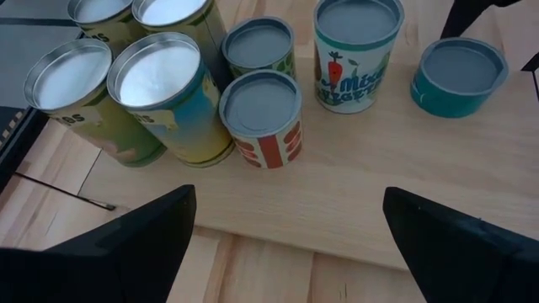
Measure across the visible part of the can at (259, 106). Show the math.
True size ≈ 8.1 cm
Opposite edges: (259, 70), (261, 167)
Size in the image = √((261 - 259)² + (167 - 70)²) = 97 px
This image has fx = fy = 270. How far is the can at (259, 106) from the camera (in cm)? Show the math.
Distance = focal length × true size / size in the image = 270 × 8.1 / 97 = 22.5 cm
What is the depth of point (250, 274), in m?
0.247
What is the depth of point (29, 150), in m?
0.347
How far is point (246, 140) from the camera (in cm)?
20.5
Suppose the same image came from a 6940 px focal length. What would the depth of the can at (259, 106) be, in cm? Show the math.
Distance = focal length × true size / size in the image = 6940 × 8.1 / 97 = 579.5 cm
